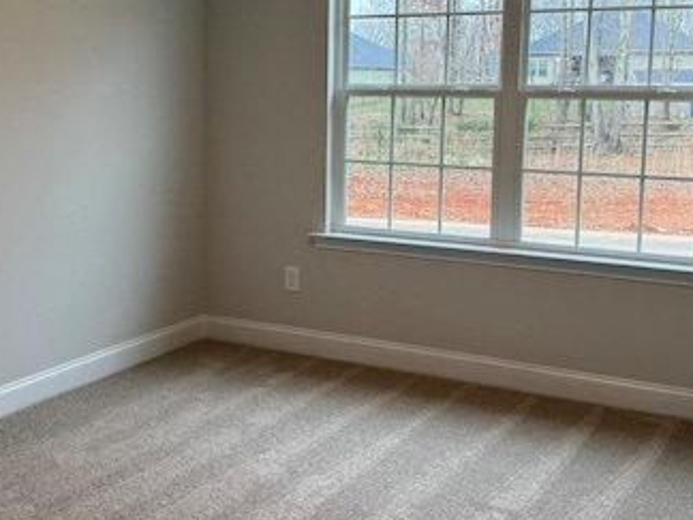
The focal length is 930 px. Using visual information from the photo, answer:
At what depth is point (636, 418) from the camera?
12.8 ft

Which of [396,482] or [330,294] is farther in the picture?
[330,294]

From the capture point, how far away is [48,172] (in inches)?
150

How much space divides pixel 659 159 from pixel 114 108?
2366 mm

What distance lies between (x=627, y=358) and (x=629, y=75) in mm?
1184

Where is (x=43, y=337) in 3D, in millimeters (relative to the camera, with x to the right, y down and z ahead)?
(-1272, 321, 3901)

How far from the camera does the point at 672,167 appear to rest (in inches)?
152

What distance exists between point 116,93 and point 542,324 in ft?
7.05

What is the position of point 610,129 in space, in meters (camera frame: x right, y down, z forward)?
(1.12, -0.56, 3.96)

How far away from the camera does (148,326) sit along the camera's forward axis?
14.8 ft

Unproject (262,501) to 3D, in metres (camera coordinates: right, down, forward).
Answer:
(-0.27, 0.77, 3.04)

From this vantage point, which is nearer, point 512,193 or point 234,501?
point 234,501

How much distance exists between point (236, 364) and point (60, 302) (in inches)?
35.9

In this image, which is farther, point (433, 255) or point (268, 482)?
point (433, 255)

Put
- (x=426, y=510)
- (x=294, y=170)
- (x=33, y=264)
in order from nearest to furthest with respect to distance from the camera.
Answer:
1. (x=426, y=510)
2. (x=33, y=264)
3. (x=294, y=170)

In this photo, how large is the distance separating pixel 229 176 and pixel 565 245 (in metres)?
1.71

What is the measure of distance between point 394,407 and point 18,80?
2.03 metres

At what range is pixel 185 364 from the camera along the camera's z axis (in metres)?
4.44

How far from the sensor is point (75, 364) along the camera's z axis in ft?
13.4

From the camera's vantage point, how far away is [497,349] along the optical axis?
4.26m

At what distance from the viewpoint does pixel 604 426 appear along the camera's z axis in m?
3.78

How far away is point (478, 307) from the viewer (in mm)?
4265

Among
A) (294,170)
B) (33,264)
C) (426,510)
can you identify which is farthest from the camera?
(294,170)
